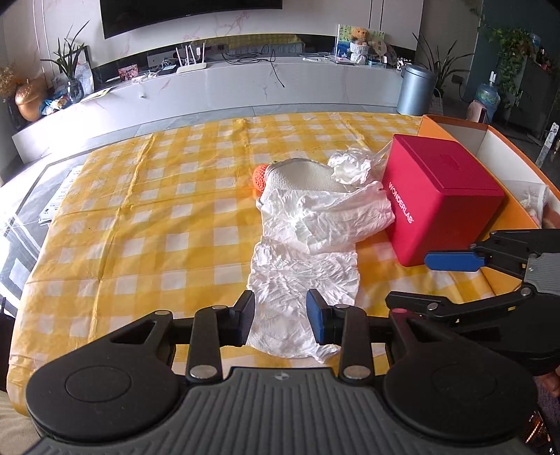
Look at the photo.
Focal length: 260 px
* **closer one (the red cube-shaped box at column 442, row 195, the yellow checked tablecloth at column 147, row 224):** red cube-shaped box
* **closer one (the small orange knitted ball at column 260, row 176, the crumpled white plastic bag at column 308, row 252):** crumpled white plastic bag
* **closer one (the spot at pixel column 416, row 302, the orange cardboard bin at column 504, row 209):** spot at pixel column 416, row 302
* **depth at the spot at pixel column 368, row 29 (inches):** 56.9
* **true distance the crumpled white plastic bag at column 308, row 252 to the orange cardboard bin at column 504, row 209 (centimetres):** 25.5
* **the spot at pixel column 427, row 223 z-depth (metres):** 0.237
